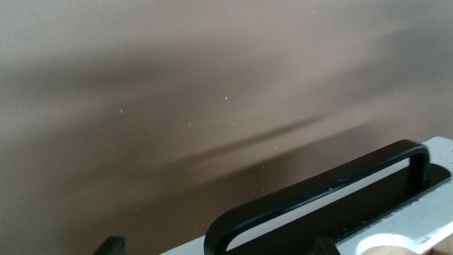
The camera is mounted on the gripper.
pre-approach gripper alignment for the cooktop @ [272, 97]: no cooktop in view
